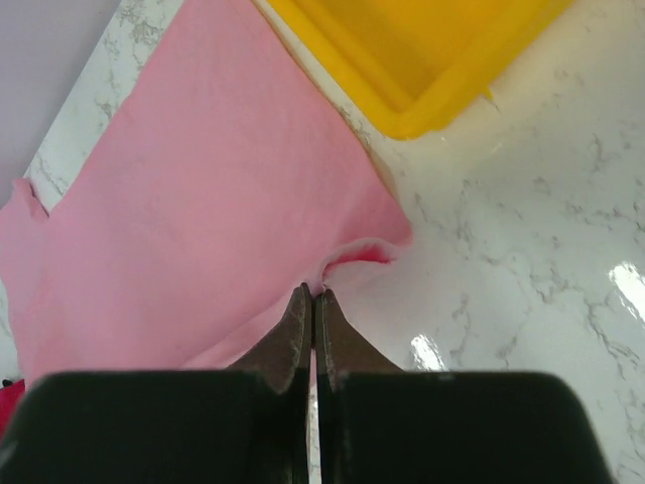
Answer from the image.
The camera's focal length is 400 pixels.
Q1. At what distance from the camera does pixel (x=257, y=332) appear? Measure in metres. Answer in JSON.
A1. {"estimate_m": 0.327}

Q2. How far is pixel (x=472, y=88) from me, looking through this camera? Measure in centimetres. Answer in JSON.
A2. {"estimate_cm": 18.7}

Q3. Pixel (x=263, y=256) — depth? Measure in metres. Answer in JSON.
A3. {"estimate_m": 0.325}

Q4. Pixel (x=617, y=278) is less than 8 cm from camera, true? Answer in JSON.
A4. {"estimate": false}

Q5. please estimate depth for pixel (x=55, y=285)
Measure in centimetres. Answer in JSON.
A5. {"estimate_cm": 53.2}

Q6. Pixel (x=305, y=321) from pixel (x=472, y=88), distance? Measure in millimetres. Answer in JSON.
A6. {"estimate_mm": 145}

